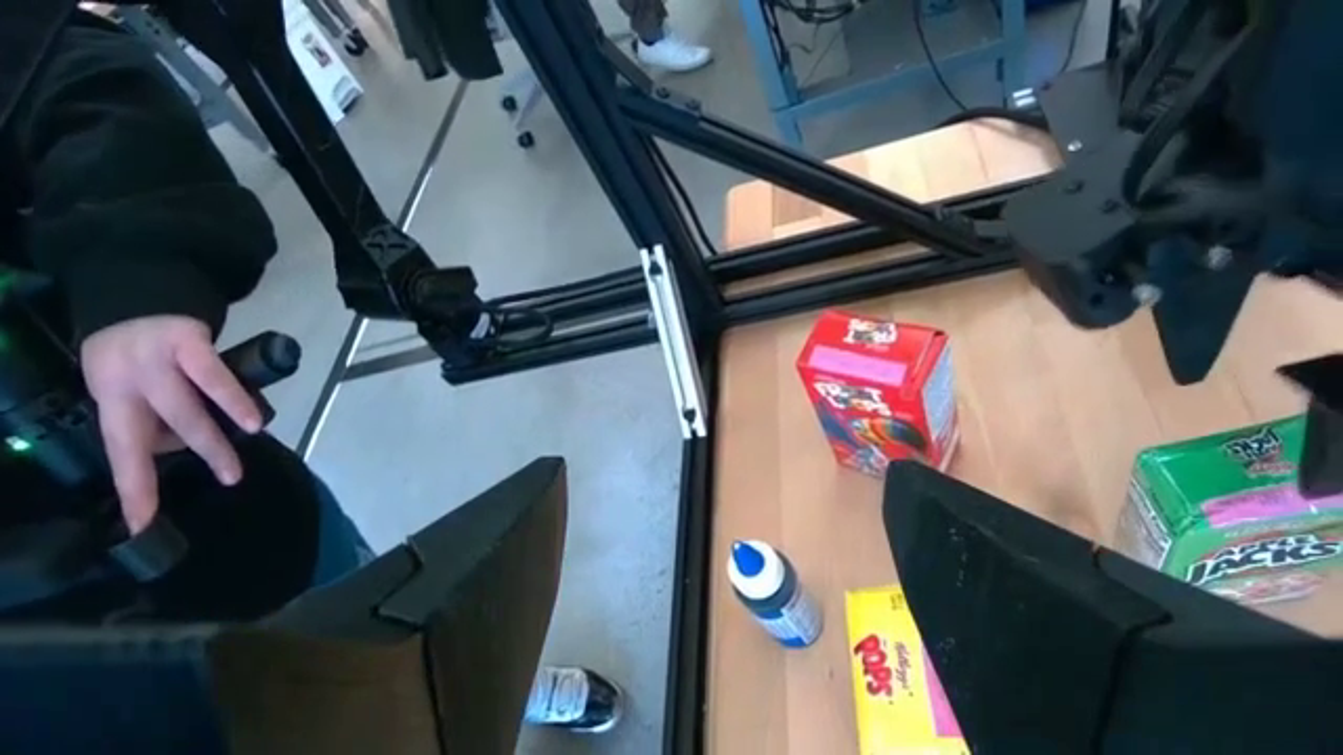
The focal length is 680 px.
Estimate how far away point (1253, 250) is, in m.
0.203
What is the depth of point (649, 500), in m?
1.554
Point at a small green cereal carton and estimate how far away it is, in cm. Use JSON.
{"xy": [1224, 527], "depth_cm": 26.6}
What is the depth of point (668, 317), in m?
0.534
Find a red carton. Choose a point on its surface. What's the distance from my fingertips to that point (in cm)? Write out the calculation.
Where the fingertips would meet: at (734, 489), depth ≈ 10.9 cm
Red carton: at (873, 365), depth ≈ 36.7 cm
Ahead = object depth - fingertip depth = 36.7 - 10.9 = 25.8 cm
Right of the fingertips ≈ 10.0 cm
Down from the fingertips ≈ -2.2 cm
Straight-line distance = √(ahead² + right² + down²) = √(25.8² + 10.0² + (-2.2)²) = 27.8 cm
